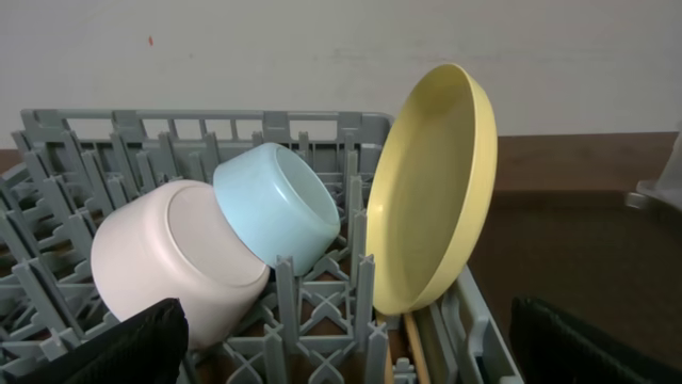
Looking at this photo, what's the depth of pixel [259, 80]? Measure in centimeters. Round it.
55
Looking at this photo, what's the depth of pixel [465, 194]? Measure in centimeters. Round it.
18
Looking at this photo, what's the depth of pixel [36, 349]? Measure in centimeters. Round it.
25
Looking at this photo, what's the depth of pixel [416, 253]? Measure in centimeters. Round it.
27
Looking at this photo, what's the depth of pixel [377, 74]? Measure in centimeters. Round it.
57
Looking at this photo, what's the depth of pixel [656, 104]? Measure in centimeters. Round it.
66
